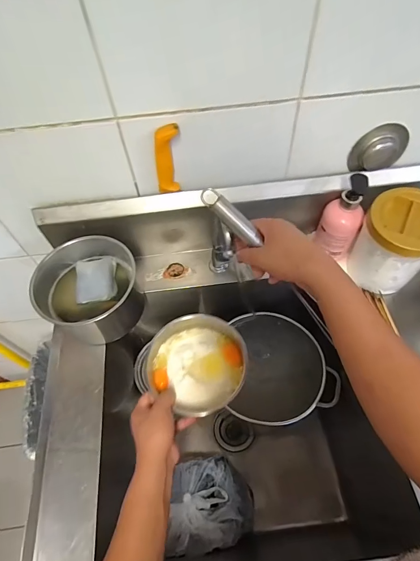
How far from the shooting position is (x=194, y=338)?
1.954 feet

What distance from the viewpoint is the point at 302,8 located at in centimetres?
47.0

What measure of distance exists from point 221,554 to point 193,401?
40.4cm

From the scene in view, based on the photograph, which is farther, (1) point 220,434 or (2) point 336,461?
(1) point 220,434

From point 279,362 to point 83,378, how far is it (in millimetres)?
430

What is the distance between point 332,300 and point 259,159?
38.3 cm

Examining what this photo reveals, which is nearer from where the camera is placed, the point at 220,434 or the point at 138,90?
the point at 138,90

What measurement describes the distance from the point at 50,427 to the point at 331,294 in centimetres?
54.5

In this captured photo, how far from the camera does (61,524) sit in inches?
19.70

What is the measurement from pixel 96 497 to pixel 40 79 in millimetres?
664

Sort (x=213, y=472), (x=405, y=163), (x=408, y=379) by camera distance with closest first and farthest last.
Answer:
(x=408, y=379), (x=405, y=163), (x=213, y=472)

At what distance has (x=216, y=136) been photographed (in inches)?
24.02

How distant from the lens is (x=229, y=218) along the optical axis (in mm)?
424

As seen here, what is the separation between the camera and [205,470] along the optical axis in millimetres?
762

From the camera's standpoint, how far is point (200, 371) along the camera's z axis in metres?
0.556

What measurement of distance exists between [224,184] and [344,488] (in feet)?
2.536

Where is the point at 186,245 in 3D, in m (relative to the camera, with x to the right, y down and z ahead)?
(-0.054, -0.079, 0.762)

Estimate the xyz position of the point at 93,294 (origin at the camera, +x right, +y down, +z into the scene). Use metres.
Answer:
(-0.232, 0.030, 0.642)

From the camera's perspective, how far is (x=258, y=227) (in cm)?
43.8

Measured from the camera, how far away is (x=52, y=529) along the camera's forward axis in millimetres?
496

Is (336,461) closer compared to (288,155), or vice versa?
(288,155)

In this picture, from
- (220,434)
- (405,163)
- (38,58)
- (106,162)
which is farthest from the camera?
(220,434)

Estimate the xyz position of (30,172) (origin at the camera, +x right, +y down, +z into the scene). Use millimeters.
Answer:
(-339, -202, 624)
